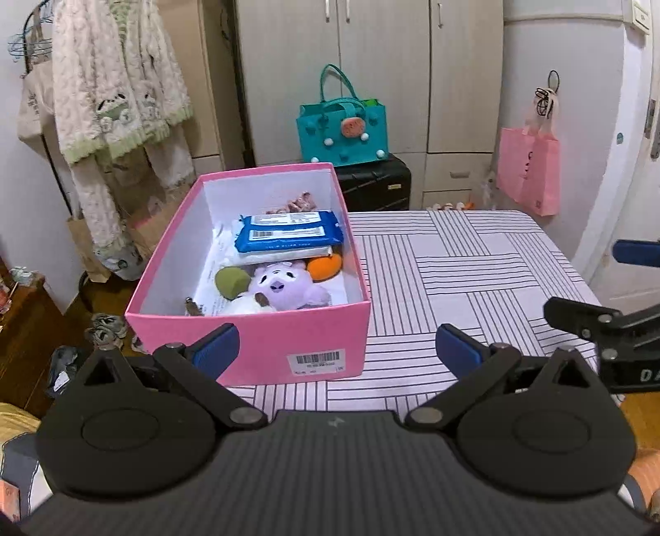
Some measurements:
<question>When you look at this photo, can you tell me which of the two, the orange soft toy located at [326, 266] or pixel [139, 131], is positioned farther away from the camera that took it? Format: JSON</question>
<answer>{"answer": "pixel [139, 131]"}</answer>
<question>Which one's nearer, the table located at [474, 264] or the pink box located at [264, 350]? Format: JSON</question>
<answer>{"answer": "pink box"}</answer>
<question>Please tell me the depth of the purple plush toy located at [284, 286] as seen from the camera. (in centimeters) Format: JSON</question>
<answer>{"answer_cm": 35}</answer>
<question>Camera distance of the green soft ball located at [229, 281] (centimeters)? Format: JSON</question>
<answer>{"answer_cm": 36}</answer>
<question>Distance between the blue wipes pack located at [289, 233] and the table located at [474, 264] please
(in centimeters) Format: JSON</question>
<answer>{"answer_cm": 27}</answer>
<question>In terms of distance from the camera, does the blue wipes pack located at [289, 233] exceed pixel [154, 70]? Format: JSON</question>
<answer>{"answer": false}</answer>
